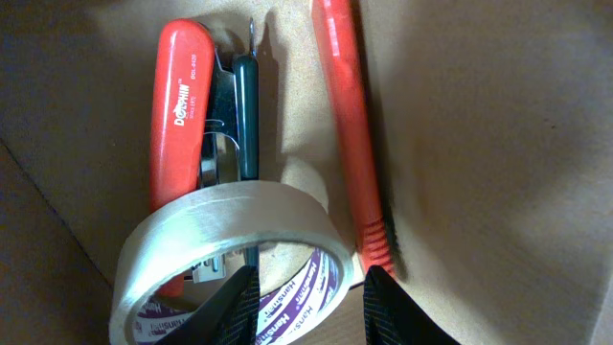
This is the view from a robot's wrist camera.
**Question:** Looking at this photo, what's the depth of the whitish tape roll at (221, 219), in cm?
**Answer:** Approximately 8.8 centimetres.

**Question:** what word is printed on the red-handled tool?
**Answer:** DOLPHIN

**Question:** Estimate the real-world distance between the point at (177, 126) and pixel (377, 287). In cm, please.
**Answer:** Approximately 7.4 centimetres.

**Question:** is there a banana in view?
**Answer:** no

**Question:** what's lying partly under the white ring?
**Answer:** the tool with red and dark handles

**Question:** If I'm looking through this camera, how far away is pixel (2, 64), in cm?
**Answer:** Approximately 9.5 centimetres.

